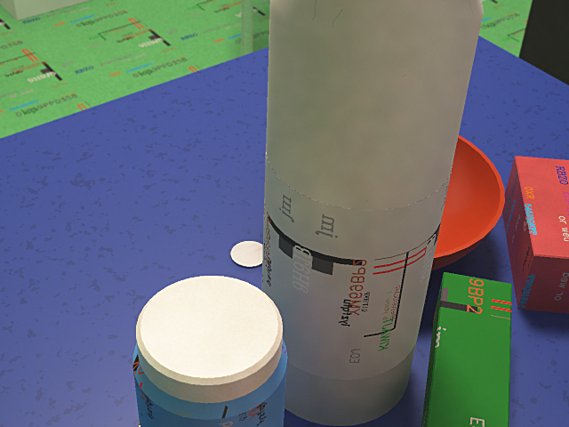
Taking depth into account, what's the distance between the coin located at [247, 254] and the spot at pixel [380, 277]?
About 18.5cm apart.

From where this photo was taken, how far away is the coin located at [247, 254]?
Roughly 57.5cm from the viewpoint.

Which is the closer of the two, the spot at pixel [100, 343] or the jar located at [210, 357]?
The jar located at [210, 357] is in front.

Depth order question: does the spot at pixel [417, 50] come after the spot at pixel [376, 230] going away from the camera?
No

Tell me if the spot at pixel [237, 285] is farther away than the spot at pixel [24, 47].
No

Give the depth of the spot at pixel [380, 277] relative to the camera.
Maybe 40.3cm.

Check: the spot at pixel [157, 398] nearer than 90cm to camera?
Yes

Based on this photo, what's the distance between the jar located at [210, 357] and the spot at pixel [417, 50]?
Around 14.3cm, point to point.

